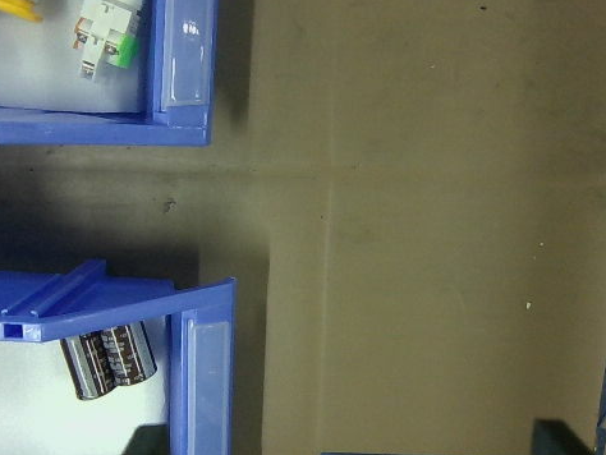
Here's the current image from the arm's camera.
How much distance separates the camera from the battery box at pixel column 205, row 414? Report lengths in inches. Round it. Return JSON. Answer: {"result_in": 16}
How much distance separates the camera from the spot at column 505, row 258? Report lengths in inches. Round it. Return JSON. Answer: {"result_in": 18}
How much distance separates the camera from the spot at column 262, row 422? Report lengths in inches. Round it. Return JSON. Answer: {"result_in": 19}
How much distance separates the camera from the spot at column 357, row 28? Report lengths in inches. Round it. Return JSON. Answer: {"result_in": 16}
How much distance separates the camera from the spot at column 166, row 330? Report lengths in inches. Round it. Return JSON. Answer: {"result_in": 17}
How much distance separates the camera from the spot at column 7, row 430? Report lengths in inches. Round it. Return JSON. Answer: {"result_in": 18}
